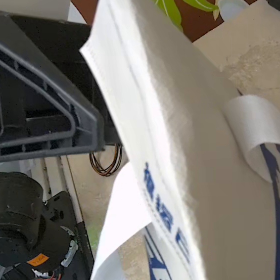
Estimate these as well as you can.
Seen from the camera, the point at [112, 214] lies at a depth of 157 millimetres.
Depth-wise, of the point at [189, 8] and the point at [77, 110], the nearer is the point at [77, 110].
From the camera's viewpoint, the farther of the point at [79, 106] and the point at [228, 37] is the point at [228, 37].
The range from the camera to the point at [100, 44] is 141 millimetres.
Looking through the camera, the point at [221, 10] is about 707 millimetres away.
